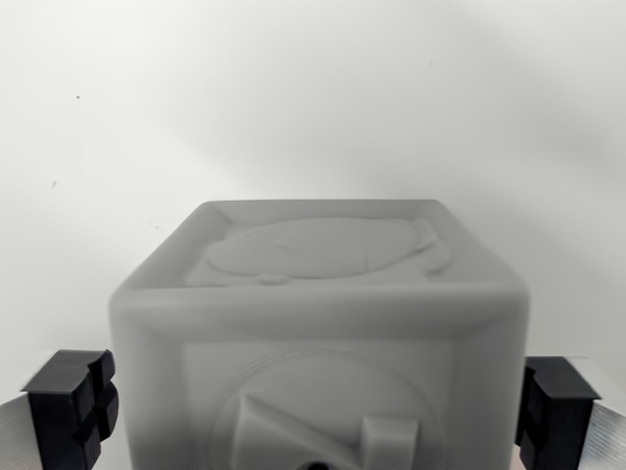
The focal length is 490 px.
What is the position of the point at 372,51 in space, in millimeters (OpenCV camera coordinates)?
(11, -39, 105)

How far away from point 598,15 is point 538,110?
0.071ft

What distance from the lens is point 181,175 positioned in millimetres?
112

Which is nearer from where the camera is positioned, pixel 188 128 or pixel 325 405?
pixel 325 405

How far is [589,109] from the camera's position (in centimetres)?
10.9

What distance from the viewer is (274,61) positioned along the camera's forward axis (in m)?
0.106

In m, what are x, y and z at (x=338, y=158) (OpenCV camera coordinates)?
(0.004, -0.018, 0.111)

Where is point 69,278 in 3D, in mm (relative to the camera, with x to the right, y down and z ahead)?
(-60, 10, 119)

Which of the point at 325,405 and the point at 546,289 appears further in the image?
the point at 546,289

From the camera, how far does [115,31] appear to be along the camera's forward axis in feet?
0.341

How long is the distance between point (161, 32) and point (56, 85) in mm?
26

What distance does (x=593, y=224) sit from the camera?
11.6 cm

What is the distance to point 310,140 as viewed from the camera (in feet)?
0.362

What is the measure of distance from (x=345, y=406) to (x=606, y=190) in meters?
0.083

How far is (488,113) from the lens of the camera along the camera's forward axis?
10.9cm

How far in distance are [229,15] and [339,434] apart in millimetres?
84

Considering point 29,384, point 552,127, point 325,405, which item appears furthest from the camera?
point 552,127

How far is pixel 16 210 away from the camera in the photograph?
11.4 centimetres

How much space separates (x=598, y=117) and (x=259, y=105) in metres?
0.074

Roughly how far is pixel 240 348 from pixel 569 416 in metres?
0.061

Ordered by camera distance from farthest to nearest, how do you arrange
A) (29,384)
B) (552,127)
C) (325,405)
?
(552,127)
(29,384)
(325,405)

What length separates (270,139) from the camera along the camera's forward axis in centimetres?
11.0
